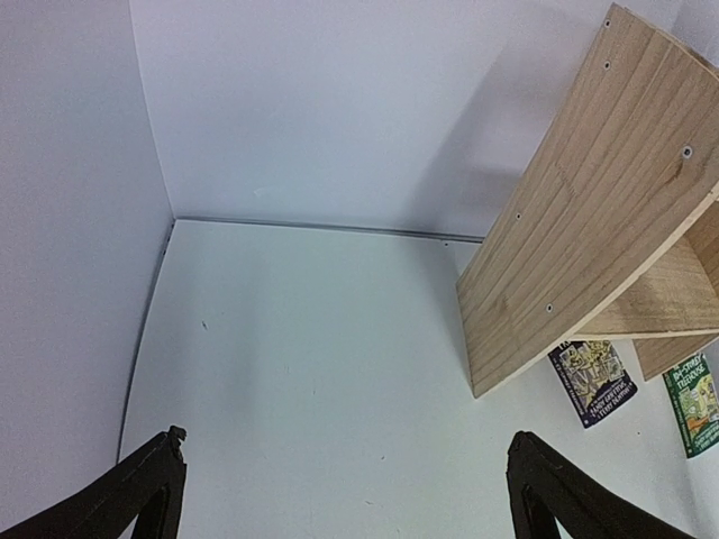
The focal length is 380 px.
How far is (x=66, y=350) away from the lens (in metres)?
0.30

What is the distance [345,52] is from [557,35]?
286mm

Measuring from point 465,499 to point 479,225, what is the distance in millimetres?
478

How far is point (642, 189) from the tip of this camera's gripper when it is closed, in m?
0.30

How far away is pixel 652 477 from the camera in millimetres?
442

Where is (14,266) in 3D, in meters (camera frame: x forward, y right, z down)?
(0.219, -0.261, 0.003)

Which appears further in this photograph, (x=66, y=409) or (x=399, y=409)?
(x=399, y=409)

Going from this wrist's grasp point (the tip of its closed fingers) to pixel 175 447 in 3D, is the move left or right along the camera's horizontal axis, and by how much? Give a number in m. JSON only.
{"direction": "left", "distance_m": 0.048}

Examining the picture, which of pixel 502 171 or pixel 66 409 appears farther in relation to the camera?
pixel 502 171

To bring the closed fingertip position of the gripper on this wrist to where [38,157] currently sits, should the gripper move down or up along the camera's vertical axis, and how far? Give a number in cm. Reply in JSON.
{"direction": "up", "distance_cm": 14.0}

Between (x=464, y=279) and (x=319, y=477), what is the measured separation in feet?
1.21

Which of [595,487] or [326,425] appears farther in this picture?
[326,425]

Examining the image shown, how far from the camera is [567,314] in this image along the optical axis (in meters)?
0.33

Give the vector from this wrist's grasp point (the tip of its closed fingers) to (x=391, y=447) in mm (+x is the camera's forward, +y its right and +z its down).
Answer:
(362, 55, 186)

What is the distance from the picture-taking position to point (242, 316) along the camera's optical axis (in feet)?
1.76

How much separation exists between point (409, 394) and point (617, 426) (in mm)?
383

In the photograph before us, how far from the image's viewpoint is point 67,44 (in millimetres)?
239

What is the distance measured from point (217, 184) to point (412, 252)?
0.35 m

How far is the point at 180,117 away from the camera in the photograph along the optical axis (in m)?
0.48

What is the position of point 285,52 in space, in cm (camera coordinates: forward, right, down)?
(42.0, -7.8, -26.0)

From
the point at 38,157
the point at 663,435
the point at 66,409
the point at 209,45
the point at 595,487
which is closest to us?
the point at 595,487

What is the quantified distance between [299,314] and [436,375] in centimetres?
21.7

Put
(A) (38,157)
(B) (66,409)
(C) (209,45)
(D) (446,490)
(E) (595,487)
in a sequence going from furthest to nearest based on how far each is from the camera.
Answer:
1. (D) (446,490)
2. (C) (209,45)
3. (B) (66,409)
4. (A) (38,157)
5. (E) (595,487)

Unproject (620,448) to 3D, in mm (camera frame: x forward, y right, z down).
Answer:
(473, 451, 308)

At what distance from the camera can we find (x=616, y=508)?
0.170ft

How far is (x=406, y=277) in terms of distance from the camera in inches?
24.36

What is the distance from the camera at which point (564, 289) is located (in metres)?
0.34
